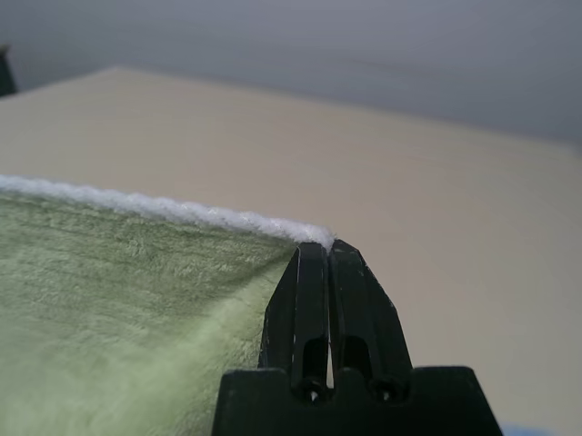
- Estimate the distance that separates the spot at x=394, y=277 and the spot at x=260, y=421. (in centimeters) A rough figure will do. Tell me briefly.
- approx 38 cm
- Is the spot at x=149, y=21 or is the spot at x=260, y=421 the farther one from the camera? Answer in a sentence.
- The spot at x=149, y=21 is further.
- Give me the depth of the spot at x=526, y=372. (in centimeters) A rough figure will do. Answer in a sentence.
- The depth is 33 cm.
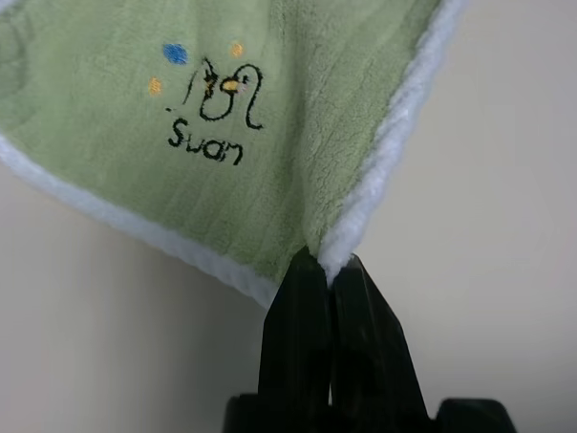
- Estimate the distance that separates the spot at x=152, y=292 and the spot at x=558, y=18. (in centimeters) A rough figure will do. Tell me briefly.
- approx 26 cm
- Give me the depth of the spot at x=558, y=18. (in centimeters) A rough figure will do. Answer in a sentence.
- The depth is 20 cm.
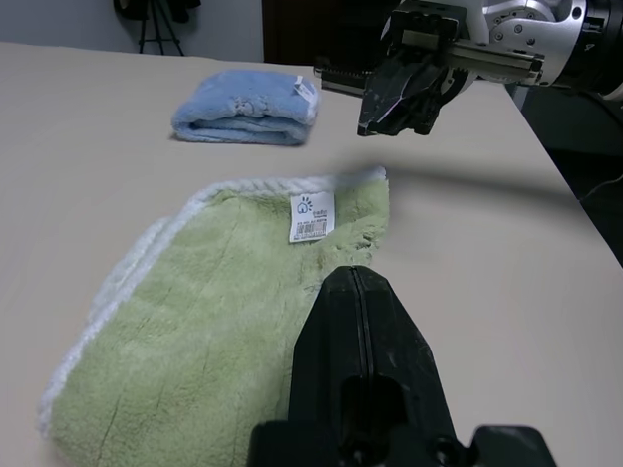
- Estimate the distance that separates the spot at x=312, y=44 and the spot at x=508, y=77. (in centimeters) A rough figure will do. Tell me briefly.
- approx 152 cm
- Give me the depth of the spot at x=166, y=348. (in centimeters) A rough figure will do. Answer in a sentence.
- The depth is 18 cm.
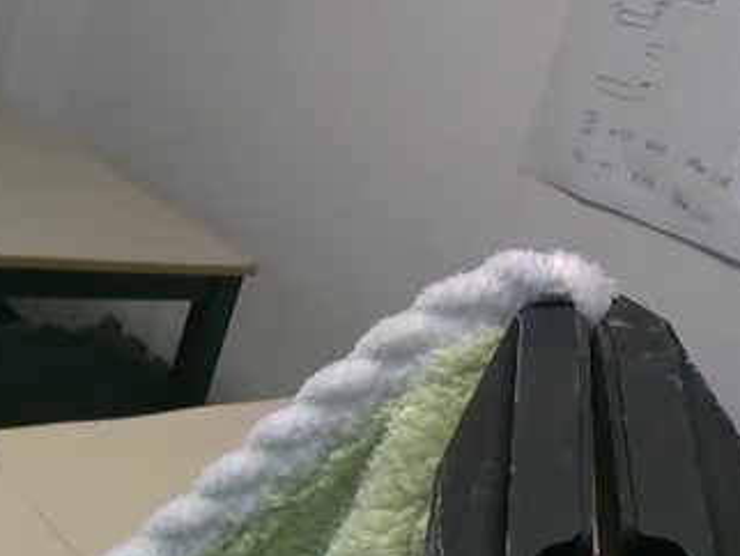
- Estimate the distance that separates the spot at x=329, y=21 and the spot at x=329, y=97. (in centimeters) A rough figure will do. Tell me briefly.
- approx 15 cm
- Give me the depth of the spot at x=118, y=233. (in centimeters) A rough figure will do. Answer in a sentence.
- The depth is 133 cm.
